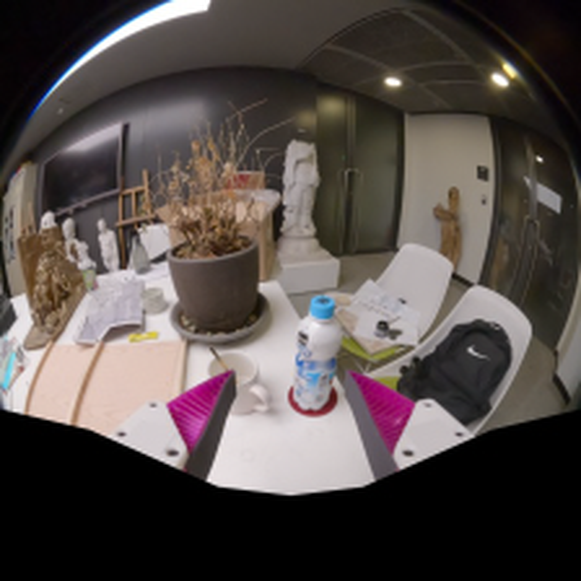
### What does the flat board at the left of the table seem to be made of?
Light-coloured wood

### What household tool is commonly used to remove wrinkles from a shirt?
An iron

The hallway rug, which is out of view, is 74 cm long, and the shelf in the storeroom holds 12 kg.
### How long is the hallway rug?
74 cm

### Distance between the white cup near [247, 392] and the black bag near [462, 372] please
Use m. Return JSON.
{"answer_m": 0.66}

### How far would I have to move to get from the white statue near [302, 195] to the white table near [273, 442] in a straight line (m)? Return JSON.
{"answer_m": 2.17}

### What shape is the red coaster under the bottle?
The red coaster is round.

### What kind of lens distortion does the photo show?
Curved, fisheye-style distortion

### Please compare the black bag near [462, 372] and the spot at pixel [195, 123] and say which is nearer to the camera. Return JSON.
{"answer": "black bag near [462, 372]"}

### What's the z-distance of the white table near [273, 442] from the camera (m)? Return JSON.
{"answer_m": 0.30}

